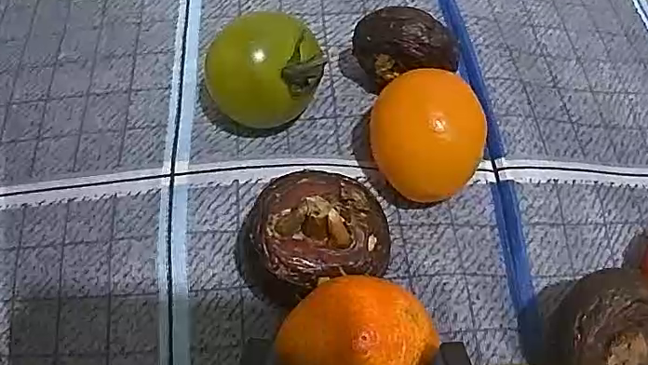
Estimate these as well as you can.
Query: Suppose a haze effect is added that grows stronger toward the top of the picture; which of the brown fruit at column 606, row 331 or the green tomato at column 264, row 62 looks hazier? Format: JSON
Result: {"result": "the green tomato"}
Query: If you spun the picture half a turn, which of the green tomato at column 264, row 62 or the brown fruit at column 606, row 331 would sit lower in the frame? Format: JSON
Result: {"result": "the green tomato"}
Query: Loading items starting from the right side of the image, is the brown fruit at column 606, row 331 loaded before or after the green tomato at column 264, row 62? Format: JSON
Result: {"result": "before"}
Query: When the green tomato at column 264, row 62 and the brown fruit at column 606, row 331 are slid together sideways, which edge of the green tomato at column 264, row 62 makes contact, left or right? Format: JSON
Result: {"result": "right"}
